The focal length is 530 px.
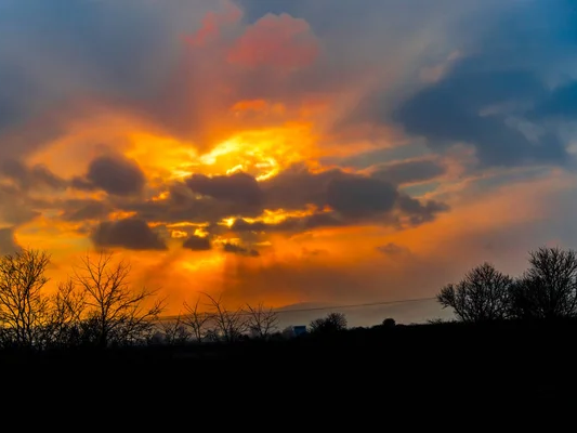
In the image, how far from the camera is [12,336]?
80.3ft

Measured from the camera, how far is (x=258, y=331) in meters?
27.8

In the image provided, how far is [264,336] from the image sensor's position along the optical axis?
1041 inches

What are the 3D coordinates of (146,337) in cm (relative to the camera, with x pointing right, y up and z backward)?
(-717, -610, -2662)

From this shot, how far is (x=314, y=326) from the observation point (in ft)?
184

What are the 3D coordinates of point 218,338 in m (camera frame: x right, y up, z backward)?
(-3.70, -6.38, -27.74)

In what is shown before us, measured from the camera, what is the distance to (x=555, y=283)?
79189 millimetres

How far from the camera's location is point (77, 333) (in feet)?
77.8

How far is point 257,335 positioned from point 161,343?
15.8 feet

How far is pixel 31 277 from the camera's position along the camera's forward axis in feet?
106

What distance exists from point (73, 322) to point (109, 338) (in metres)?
2.08

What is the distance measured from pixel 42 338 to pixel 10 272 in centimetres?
1000

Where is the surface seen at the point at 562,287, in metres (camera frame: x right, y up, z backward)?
(39.55, -10.23, -77.82)

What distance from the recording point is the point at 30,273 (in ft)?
106

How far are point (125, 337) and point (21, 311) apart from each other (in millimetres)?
8882

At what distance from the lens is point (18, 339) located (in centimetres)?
2455
